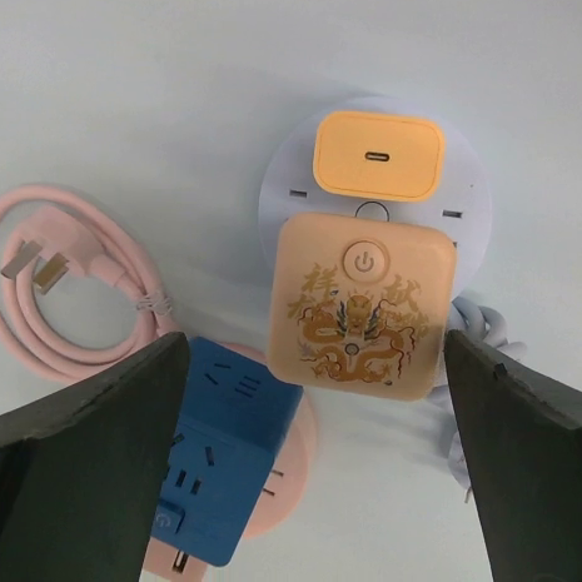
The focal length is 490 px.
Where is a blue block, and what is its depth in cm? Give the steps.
Pixel: (237, 413)
Endpoints: (176, 547), (249, 360)
Size in the image = sqrt((249 - 176)^2 + (547 - 360)^2) = 201 px
Physical size: about 7.9 cm
Distance from the camera = focal length * physical size / size in the image = 490 * 7.9 / 201 = 19.3 cm
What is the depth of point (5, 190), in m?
0.26
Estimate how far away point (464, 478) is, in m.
0.26
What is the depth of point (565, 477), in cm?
7.6
